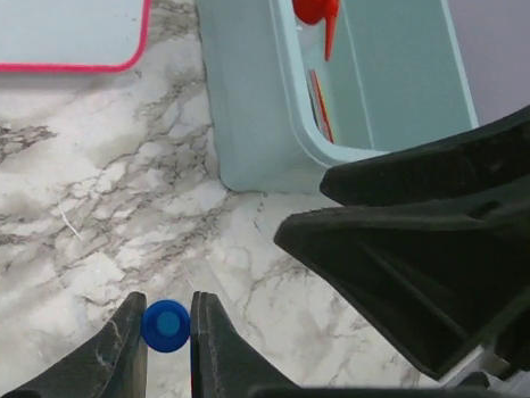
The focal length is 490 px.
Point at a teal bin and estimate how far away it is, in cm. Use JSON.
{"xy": [392, 75], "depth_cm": 50.2}
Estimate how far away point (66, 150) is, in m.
0.40
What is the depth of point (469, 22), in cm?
66.1
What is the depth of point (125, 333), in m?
0.11
